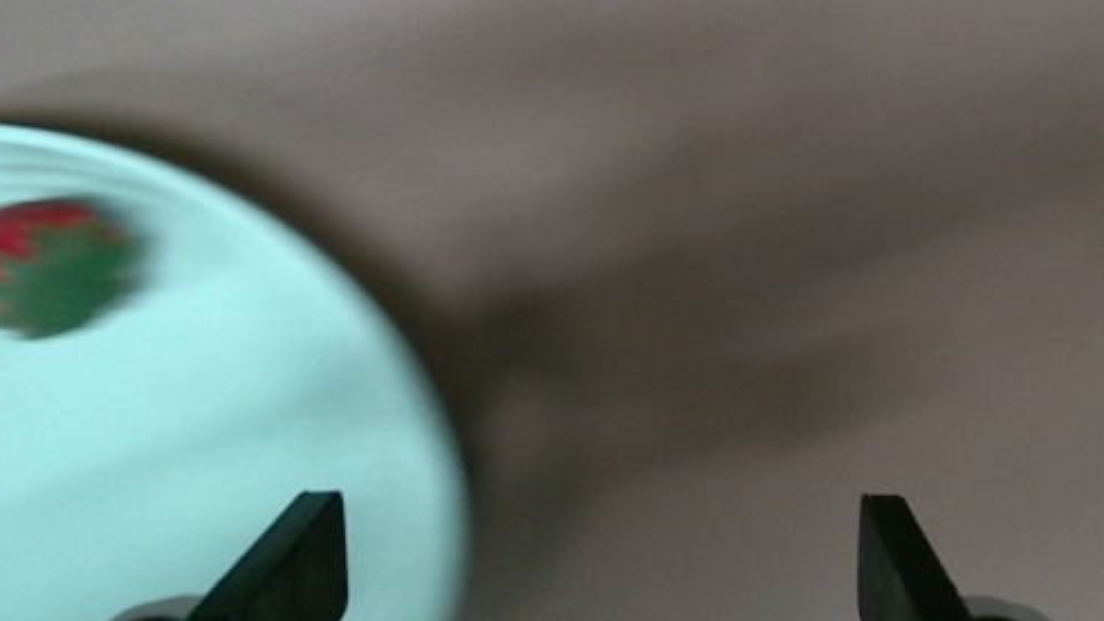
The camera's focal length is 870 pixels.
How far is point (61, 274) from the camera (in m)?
0.188
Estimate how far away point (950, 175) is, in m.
0.228
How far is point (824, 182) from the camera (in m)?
0.225
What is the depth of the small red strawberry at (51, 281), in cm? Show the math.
Physical size ≈ 3.0 cm
Edge pixels: (51, 200), (51, 335)
Size in the image = 335 - 200 = 135 px
Distance = focal length × physical size / size in the image = 870 × 3.0 / 135 = 19.3 cm
